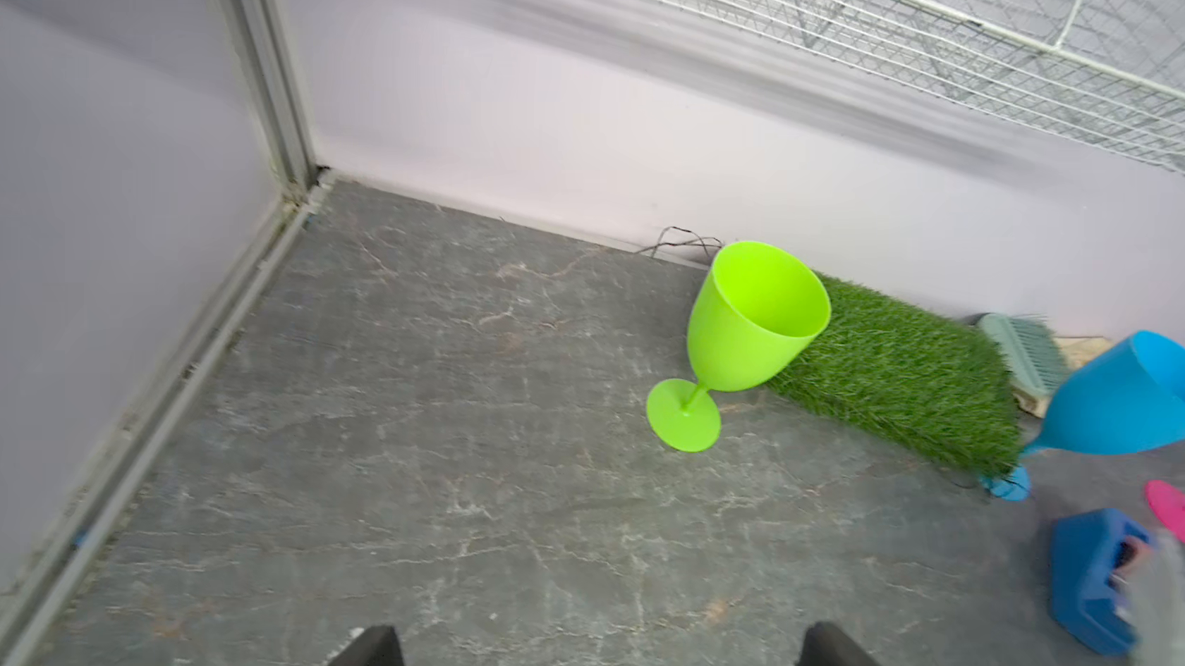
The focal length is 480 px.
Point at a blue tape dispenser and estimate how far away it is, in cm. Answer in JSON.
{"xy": [1095, 589], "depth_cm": 41.7}
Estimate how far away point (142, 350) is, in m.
0.39
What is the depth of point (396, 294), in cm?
45.6
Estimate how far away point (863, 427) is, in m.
0.49
